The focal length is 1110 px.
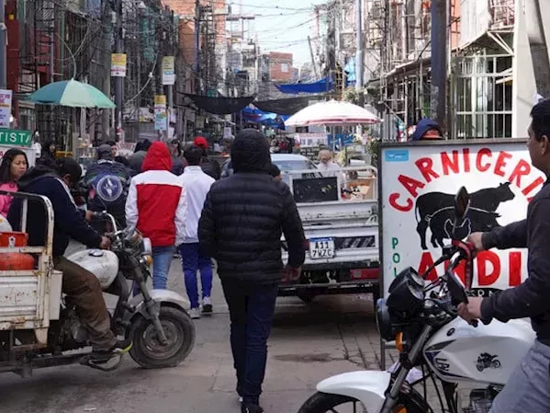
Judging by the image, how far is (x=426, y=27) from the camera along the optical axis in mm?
32008

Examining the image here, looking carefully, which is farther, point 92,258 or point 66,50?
point 66,50

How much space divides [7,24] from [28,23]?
133 cm

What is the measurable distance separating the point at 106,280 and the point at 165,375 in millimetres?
971

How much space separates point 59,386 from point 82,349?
484 mm

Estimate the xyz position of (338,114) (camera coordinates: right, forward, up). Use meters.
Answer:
(1.54, 27.23, 2.24)

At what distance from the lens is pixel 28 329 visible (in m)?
7.91

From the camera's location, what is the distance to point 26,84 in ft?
106

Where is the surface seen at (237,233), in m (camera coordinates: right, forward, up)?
(-0.26, 7.55, -0.18)

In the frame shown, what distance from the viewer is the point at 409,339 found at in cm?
505

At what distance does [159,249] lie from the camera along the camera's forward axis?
1192 centimetres

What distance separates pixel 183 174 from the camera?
41.7ft

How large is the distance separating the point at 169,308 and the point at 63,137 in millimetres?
28792

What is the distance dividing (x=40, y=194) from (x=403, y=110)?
29854 mm

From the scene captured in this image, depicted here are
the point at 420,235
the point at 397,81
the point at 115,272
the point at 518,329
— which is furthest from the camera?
the point at 397,81

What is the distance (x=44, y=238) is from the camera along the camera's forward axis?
26.9ft

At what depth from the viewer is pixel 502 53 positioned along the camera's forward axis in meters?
23.7

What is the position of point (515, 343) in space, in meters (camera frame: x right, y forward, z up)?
(1.02, 4.77, -0.58)

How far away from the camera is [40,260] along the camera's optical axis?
7.76m

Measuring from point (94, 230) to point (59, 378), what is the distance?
1.35 meters

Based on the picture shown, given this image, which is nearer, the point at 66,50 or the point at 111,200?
the point at 111,200

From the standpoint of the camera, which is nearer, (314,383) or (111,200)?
(314,383)

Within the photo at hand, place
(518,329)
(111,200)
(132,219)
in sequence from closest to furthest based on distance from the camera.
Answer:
(518,329) < (132,219) < (111,200)
